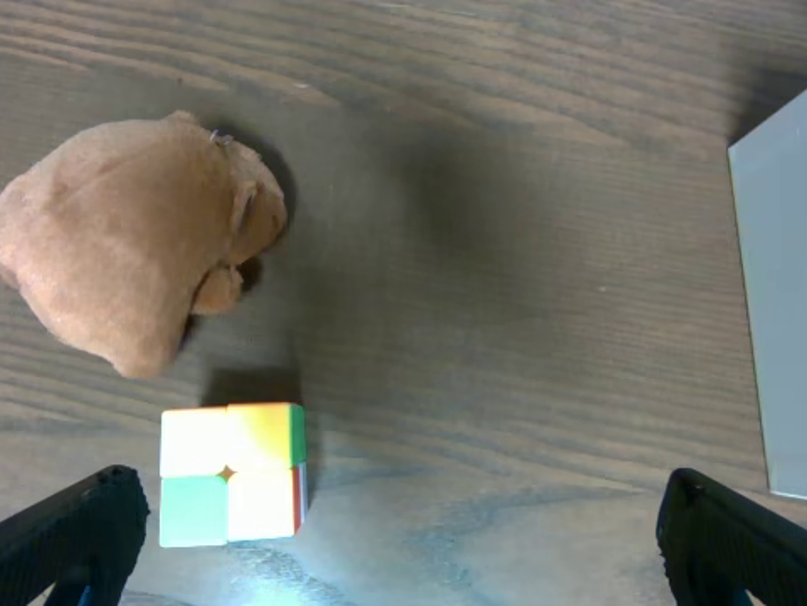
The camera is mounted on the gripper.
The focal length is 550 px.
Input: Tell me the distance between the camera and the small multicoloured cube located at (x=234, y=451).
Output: around 20.5 cm
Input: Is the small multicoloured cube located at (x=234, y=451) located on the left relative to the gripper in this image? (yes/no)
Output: yes
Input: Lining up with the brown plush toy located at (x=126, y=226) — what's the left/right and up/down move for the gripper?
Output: left: 9.3 cm / up: 1.3 cm
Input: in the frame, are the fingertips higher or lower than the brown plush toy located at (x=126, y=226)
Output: lower
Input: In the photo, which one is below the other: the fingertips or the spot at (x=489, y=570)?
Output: the spot at (x=489, y=570)
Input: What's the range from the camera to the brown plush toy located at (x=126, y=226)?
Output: around 19.0 cm
